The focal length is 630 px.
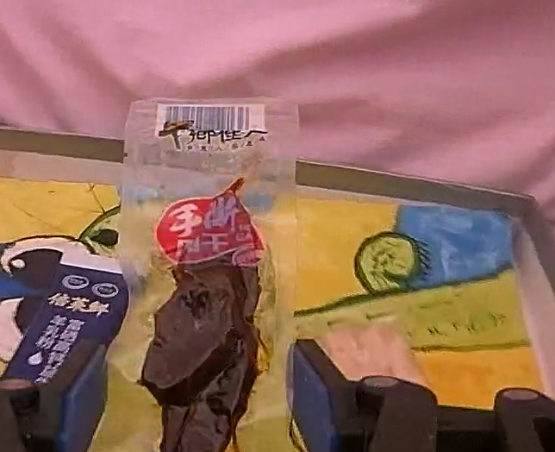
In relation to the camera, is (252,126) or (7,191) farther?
(7,191)

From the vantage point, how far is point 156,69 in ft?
1.066

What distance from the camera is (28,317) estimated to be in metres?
0.275

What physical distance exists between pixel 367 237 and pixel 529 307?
0.092m

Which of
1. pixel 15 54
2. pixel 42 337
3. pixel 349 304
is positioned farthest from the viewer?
pixel 15 54

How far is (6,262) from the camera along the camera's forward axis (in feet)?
0.993

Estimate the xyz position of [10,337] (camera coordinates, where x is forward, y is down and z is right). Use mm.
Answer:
(265, 51, -118)

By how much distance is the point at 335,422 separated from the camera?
3.83 inches

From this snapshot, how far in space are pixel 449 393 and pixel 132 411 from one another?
5.24 inches

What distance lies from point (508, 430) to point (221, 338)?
7.0 centimetres

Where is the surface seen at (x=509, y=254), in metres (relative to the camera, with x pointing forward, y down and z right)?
(0.329, 0.016, 0.126)

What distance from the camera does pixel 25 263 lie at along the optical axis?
0.304 metres

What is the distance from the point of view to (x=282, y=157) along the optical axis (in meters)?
0.173

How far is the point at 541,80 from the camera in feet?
1.067

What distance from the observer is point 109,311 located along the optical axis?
27.6cm

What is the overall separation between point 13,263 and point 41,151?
0.076m

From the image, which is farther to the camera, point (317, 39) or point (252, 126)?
point (317, 39)

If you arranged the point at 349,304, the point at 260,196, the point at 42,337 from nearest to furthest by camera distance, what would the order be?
the point at 260,196 < the point at 42,337 < the point at 349,304

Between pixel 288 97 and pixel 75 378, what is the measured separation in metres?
0.248

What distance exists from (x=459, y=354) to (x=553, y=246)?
74mm

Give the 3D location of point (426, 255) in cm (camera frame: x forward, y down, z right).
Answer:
(32.8, 1.6, 7.8)

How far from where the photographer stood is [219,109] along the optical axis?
190 mm
